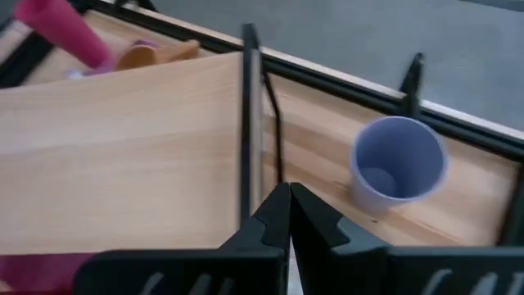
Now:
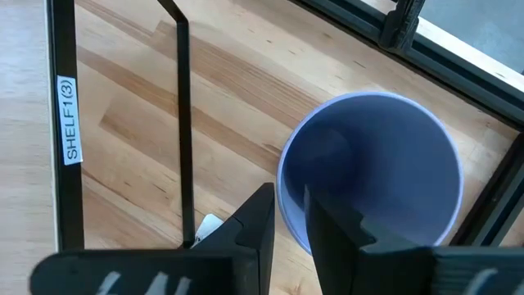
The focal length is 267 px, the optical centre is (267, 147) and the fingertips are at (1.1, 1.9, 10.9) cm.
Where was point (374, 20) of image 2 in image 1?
[394, 103]
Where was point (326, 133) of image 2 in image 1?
[375, 171]
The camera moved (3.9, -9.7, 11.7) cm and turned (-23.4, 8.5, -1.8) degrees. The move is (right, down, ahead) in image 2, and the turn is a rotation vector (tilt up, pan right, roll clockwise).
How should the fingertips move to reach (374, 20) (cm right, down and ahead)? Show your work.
Same point in image 1: (394, 103)
Lens distortion: small
Without the rotation = (394, 103) rotated by (23.4, -8.5, 1.8) degrees = (367, -13)
Shift in y = -13 - 20 = -33 px
Pixels from centre = -13 - 147 = -160 px
Depth = (focal length * move down - pixels from centre * move ahead) / shift = (267 * (-9.7) - (-160) * 11.7) / (-33) = (-2589.9 - (-1872)) / (-33) = -717.9 / (-33) = 21.8 cm
Right of the camera = (x - centre x) * depth / focal length = (374 - 267) * 21.8 / 267 = 8.7 cm
Down from the camera = (y - centre y) * depth / focal length = (20 - 147) * 21.8 / 267 = -10.4 cm
From the fingertips = (right, down, depth) - fingertips = (8.7, -10.4, 21.8) - (1.1, 1.9, 10.9) = (7.6, -12.3, 10.9) cm
Between the fingers? no
